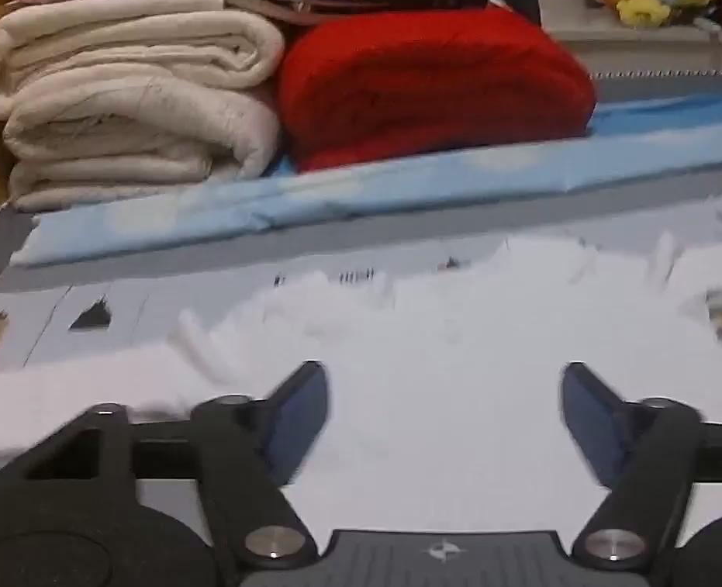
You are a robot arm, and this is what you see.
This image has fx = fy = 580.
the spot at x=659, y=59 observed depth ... 54.3 inches
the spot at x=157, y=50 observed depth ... 35.9 inches
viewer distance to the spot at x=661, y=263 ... 22.7 inches
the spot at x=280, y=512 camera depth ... 2.8 inches
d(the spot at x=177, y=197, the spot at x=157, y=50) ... 10.6 inches
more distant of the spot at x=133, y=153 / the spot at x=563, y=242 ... the spot at x=133, y=153
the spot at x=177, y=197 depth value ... 36.3 inches
